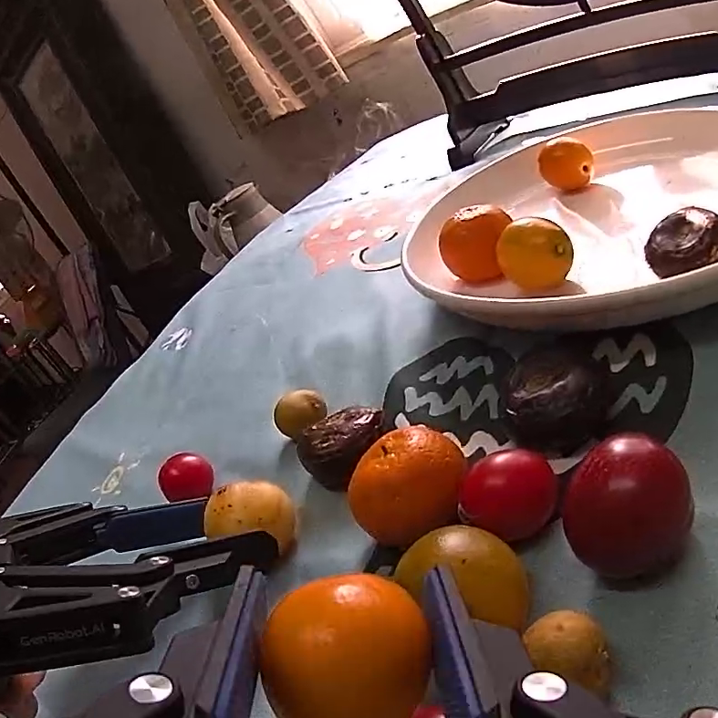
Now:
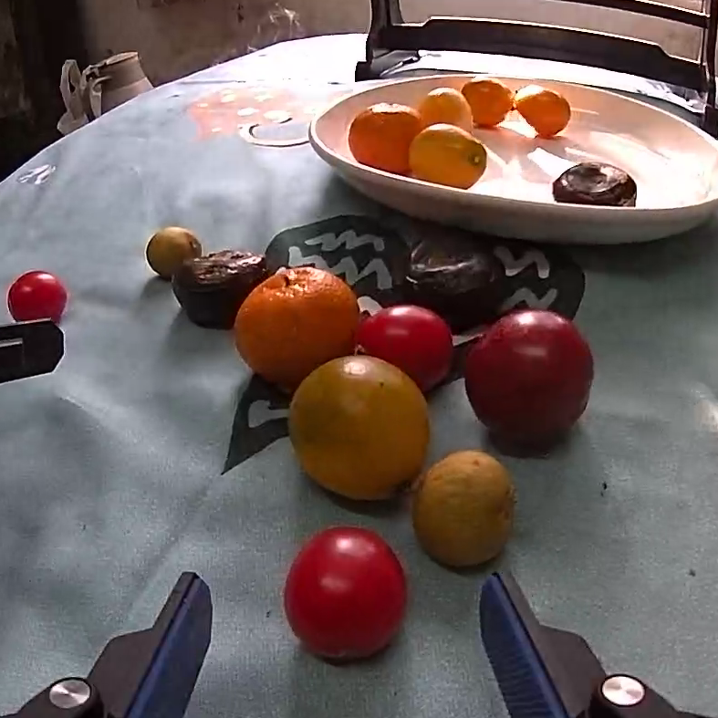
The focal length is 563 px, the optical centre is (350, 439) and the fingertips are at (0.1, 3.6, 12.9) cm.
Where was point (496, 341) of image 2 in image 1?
[588, 476]
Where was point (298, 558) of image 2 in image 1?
out of view
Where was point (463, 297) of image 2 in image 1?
[562, 421]
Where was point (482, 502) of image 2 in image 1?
[565, 666]
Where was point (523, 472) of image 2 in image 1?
[633, 609]
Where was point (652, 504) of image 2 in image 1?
out of view
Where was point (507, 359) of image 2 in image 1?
[599, 496]
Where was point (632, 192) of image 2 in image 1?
out of view
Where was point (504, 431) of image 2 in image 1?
[605, 572]
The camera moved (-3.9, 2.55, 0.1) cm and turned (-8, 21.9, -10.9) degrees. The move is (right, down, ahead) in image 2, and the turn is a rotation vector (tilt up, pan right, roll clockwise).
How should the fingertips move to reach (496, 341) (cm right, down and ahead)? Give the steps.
In image 1: (588, 476)
Lens distortion: noticeable, but triangulation still works here
With the camera's turn undone = (588, 476) rotated by (8, -21.9, 10.9) degrees = (358, 418)
Disparity in x = 358 - 496 = -138 px
Pixels from centre = 358 - 350 = 8 px
Depth = (focal length * move right - pixels from centre * move ahead) / disparity = (563 * (-3.9) - 8 * 0.1) / (-138) = (-2195.7 - 0.8) / (-138) = -2196.5 / (-138) = 15.9 cm
Right of the camera ≈ 4.3 cm
Down from the camera ≈ -2.9 cm
Offset = (right, down, depth) - fingertips = (4.3, -2.9, 15.9) - (0.1, 3.6, 12.9) = (4.2, -6.5, 3.0) cm
If I closed now, would that point be between the fingertips? no
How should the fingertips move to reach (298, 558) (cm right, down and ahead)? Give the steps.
In image 1: out of view, so can't triangulate
Depth by eye ≈ 12.9 cm
Right of the camera = (x - centre x) * depth / focal length = (298 - 350) * 12.9 / 563 = -1.2 cm
Down from the camera = (y - centre y) * depth / focal length = (558 - 439) * 12.9 / 563 = 2.7 cm
Offset = (right, down, depth) - fingertips = (-1.2, 2.7, 12.9) - (0.1, 3.6, 12.9) = (-1.3, -0.9, 0.0) cm
If I closed now, would that point be between the fingertips? yes
